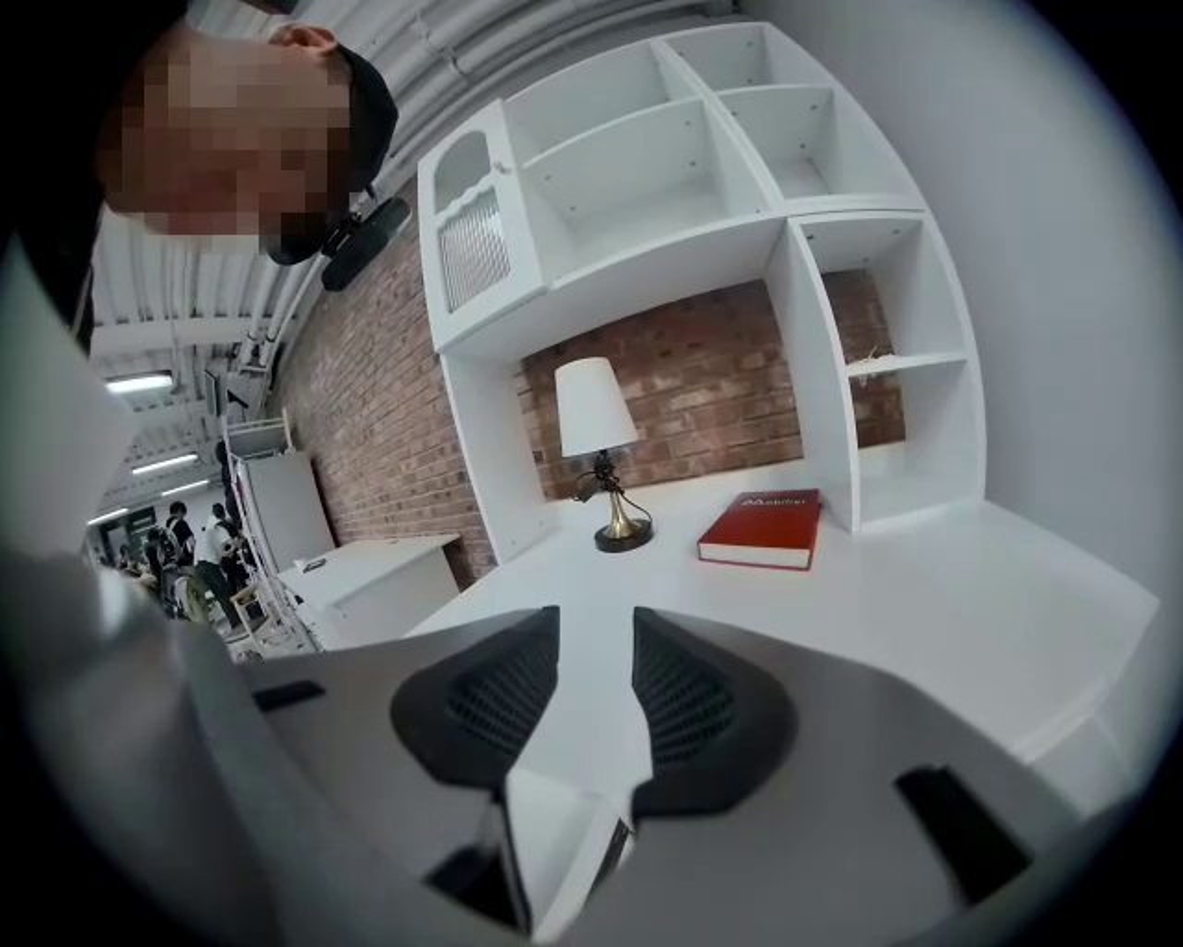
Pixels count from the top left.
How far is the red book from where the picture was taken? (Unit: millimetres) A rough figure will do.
397 mm.
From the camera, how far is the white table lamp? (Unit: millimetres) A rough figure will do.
506 mm.
